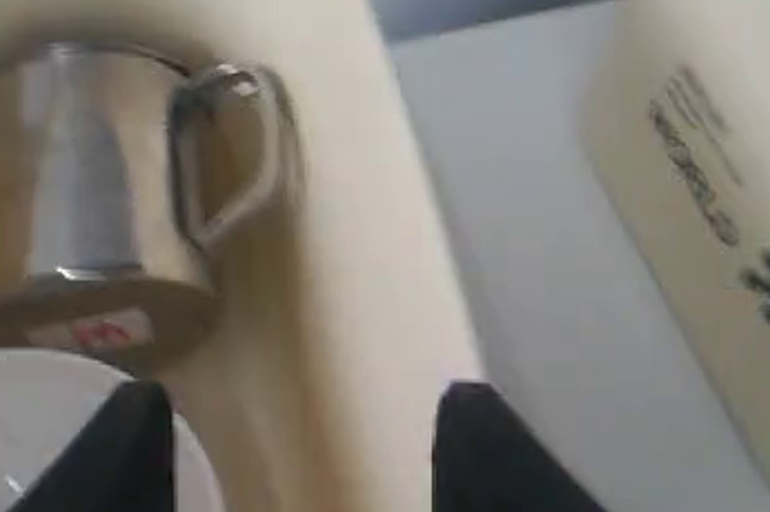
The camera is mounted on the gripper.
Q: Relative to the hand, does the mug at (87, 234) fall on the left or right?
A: Left, as far as I can tell.
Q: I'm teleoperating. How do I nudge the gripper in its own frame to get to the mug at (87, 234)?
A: It's 0.058 m to the left, 0.053 m down and 0.180 m forward in the gripper's frame.
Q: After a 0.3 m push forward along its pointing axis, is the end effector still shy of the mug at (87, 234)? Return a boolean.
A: false
